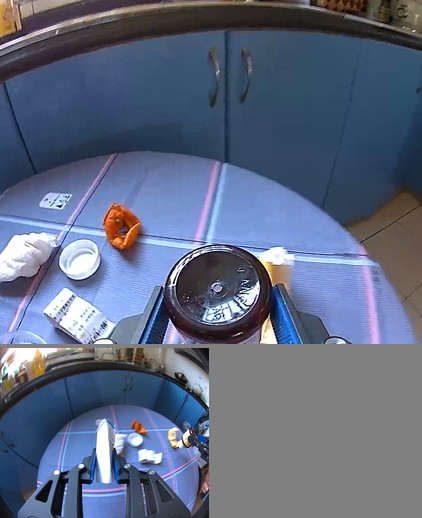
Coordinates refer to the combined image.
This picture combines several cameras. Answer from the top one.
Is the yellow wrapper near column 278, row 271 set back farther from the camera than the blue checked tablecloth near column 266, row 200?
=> No.
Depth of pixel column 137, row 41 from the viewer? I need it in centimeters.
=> About 40.5 centimeters.
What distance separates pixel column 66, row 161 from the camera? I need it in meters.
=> About 0.453 meters.
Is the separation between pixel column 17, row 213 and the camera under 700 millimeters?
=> Yes.
